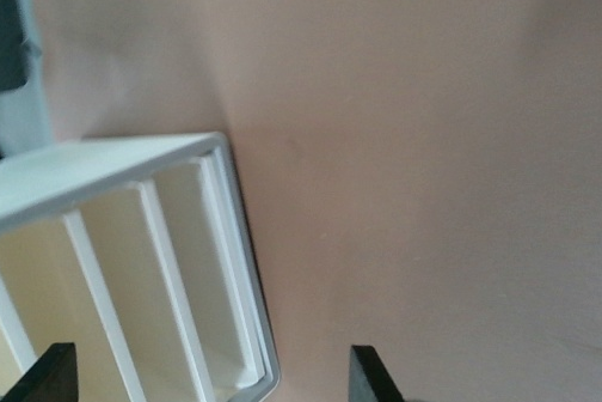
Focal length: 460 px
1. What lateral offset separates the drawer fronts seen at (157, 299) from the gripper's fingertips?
left 0.067 m
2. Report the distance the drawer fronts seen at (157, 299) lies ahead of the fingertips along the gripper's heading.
approximately 0.248 m
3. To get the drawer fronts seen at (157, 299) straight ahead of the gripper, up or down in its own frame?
down
